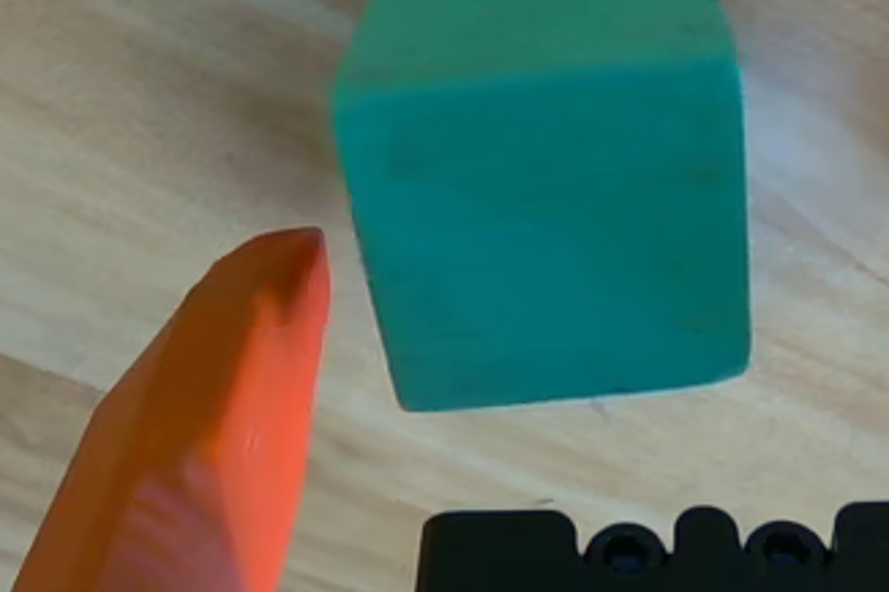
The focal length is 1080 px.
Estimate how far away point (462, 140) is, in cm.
10.5
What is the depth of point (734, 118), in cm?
10.3
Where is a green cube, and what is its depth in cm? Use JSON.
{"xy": [546, 167], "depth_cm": 10.6}
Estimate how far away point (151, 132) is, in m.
0.149
